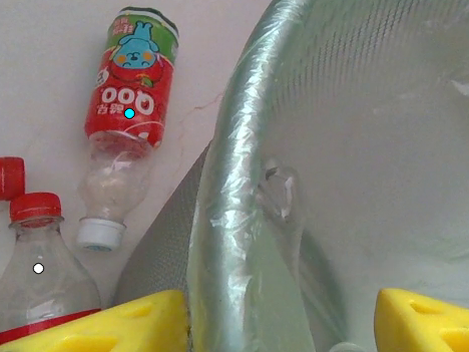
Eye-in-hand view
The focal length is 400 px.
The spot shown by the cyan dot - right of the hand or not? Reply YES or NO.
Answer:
NO.
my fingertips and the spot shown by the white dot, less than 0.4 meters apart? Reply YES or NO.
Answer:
YES.
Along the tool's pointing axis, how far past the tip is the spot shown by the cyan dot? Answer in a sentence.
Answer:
The spot shown by the cyan dot is 0.215 meters ahead.
